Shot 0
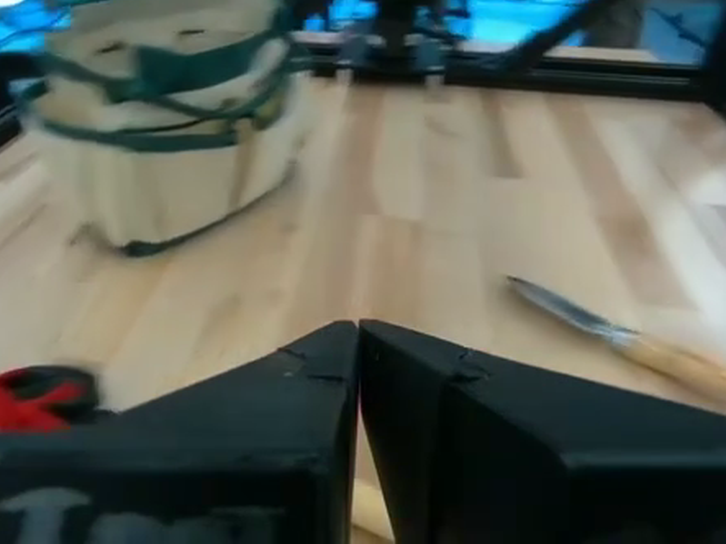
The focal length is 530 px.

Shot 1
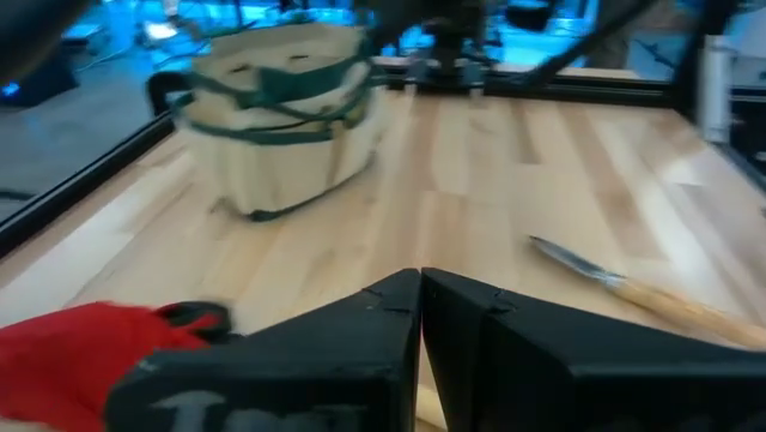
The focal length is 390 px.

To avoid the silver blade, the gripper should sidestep left.
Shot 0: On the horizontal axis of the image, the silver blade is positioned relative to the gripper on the right.
